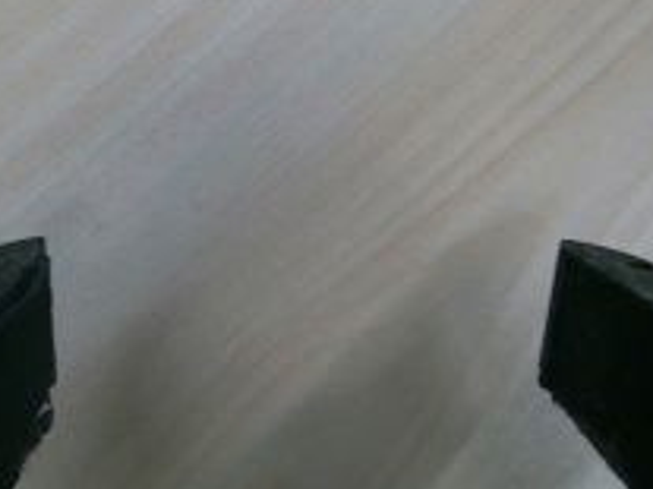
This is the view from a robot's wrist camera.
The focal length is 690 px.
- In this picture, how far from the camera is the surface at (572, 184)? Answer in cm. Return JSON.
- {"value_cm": 13.4}
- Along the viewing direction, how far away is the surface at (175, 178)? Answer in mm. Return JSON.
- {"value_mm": 129}
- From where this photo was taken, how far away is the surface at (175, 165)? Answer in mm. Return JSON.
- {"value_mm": 129}
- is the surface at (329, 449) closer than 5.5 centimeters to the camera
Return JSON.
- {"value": false}
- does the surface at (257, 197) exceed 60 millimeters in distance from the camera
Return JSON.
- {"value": true}
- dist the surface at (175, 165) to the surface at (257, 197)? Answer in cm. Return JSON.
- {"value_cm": 1.7}
